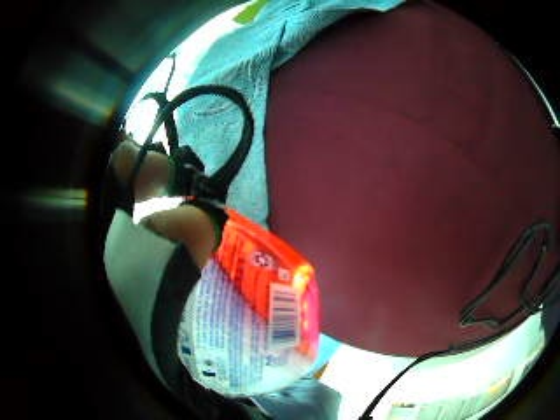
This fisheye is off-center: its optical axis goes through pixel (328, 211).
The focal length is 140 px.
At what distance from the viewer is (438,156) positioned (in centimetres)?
6.9

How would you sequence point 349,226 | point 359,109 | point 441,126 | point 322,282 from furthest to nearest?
point 322,282 → point 349,226 → point 359,109 → point 441,126

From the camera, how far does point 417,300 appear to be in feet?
0.352

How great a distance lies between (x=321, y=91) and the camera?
9.0 centimetres

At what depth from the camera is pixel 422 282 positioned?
0.329 ft

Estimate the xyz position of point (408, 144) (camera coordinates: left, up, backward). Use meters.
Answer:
(-0.052, 0.044, -0.077)

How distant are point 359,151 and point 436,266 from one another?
0.364ft

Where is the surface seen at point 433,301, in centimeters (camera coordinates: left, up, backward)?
(-10.4, -9.0, -9.8)

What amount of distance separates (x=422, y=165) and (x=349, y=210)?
0.217 ft

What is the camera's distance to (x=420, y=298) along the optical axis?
0.105m

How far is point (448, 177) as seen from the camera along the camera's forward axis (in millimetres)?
69

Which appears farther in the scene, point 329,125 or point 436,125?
point 329,125

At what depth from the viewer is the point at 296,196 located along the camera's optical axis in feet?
0.460

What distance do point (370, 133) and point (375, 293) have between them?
0.149 metres

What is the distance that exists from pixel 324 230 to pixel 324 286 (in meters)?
0.085

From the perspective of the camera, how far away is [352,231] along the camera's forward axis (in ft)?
0.398

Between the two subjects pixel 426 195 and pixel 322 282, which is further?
pixel 322 282

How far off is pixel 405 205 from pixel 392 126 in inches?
2.15

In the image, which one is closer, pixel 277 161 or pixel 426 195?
pixel 426 195

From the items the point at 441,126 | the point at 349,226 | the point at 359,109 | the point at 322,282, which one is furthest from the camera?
the point at 322,282

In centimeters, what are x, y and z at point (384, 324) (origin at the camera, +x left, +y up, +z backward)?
(-7.4, -15.0, -14.2)

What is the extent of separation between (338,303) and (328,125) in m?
0.207

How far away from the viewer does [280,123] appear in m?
0.119
